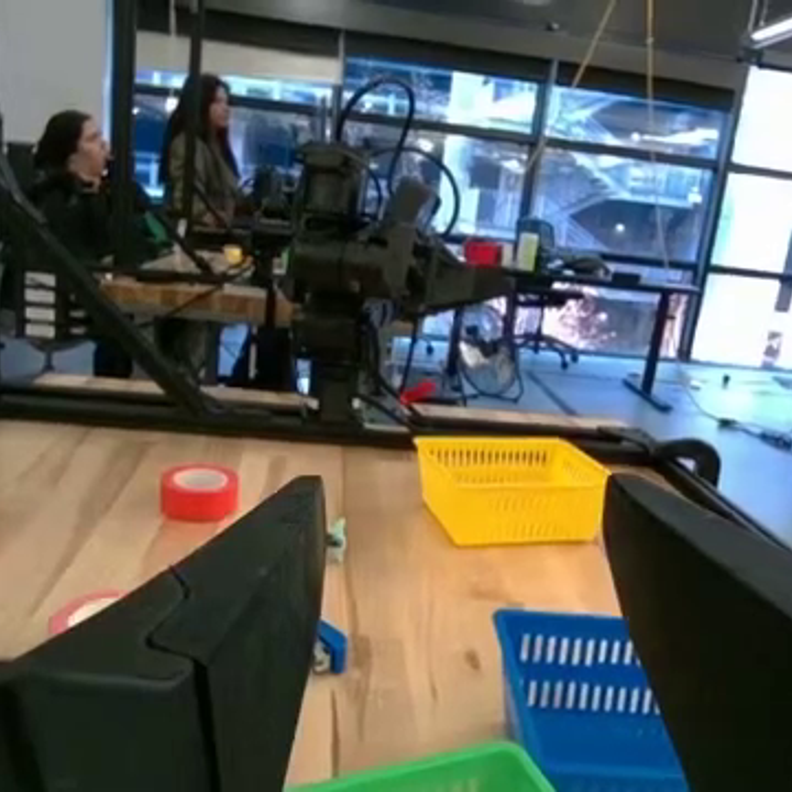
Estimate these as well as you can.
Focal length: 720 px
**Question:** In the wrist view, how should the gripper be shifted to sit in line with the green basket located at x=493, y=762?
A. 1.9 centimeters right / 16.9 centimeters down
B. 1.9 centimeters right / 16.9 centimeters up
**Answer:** A

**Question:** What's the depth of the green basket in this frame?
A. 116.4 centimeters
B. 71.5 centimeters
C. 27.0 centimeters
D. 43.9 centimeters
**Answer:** C

